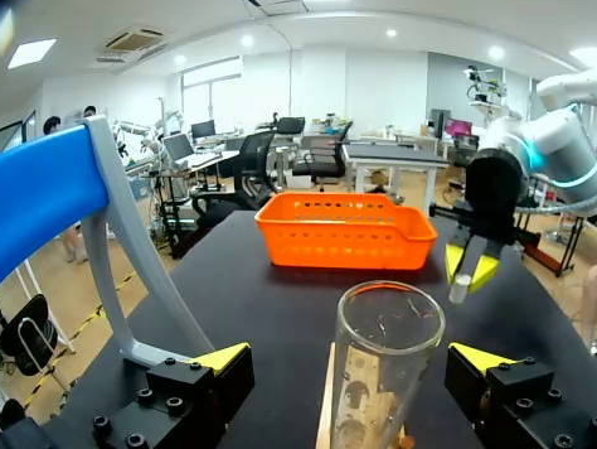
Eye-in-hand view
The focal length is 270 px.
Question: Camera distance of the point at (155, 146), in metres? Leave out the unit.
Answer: 2.324

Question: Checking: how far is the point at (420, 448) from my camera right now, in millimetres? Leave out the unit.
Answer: 155

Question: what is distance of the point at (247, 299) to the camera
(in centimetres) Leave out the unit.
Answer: 38.1

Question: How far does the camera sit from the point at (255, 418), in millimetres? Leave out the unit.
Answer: 208

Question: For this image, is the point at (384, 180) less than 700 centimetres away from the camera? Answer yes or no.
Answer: yes

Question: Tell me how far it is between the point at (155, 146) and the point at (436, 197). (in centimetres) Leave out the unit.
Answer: 343.8

